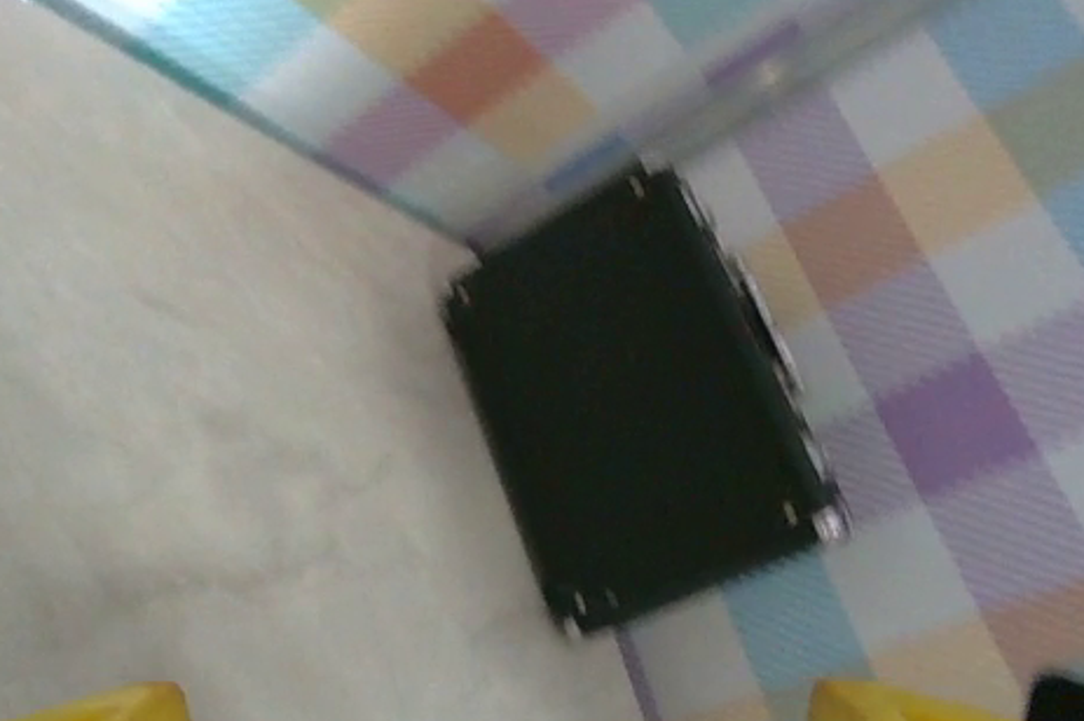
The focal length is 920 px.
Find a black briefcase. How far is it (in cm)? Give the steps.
Position in the image: (645, 406)
Opposite edges: (557, 214), (712, 585)
Size in pixels = √((712 - 557)² + (585 - 214)²) = 402 px
True size ≈ 29.2 cm
Distance from the camera = focal length × true size / size in pixels = 920 × 29.2 / 402 = 66.8 cm
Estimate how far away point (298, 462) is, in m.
0.511
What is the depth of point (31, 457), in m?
0.370
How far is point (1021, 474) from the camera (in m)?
0.669
